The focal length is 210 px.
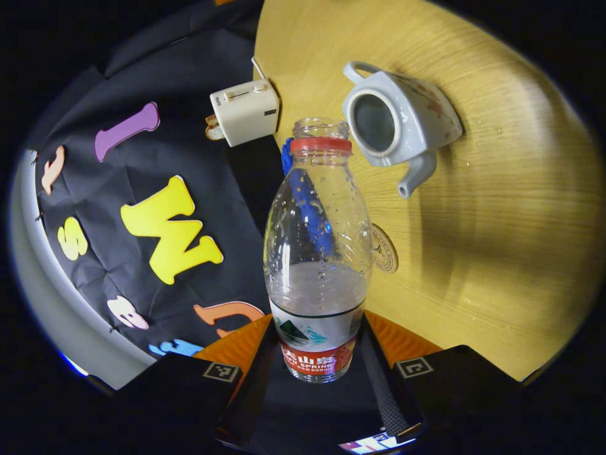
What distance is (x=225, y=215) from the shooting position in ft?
2.075

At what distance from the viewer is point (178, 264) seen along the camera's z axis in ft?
2.050

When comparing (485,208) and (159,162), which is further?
(159,162)

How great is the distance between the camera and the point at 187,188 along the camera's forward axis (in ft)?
1.971

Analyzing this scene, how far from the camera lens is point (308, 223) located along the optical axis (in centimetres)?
9.2

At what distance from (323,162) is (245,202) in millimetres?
581

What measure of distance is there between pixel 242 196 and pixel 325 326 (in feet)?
1.970

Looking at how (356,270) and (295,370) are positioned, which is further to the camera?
(295,370)

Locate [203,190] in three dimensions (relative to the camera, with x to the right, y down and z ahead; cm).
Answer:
(-33.5, -14.1, 60.9)

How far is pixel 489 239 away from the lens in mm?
113

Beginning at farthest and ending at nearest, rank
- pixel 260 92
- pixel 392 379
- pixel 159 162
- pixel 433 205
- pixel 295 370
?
pixel 159 162 > pixel 260 92 > pixel 433 205 > pixel 295 370 > pixel 392 379

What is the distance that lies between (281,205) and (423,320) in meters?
0.325

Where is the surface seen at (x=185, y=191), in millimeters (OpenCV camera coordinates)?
(-401, -141, 597)

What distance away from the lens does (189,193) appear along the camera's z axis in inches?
23.72

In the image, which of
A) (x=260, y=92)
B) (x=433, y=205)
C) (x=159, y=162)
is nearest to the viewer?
(x=433, y=205)

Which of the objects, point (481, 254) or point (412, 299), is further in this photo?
point (412, 299)

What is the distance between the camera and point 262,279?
0.681 m

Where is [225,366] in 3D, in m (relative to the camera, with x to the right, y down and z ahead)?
(-0.037, 0.071, 0.067)

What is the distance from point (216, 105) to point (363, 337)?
1.723 feet

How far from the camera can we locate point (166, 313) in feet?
2.140

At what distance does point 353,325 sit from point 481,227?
5.35 inches

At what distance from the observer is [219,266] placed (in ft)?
2.159

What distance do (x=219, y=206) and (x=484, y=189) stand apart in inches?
26.26
